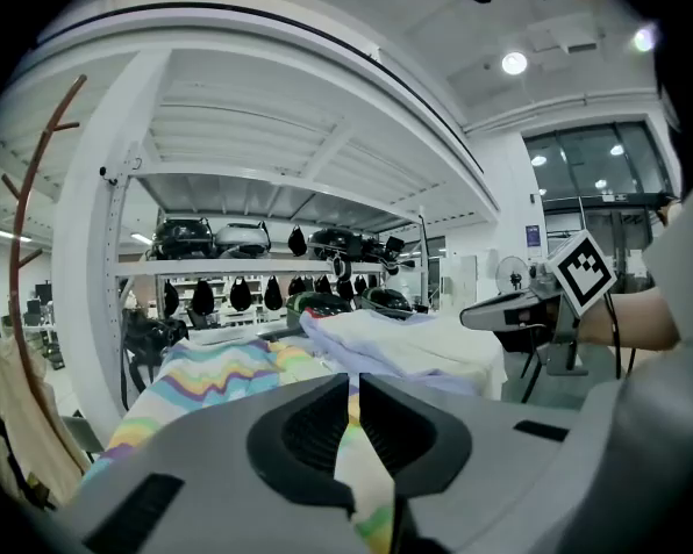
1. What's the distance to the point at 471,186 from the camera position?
about 217 cm
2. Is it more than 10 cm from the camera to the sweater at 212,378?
yes
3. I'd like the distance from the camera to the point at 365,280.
about 195 cm
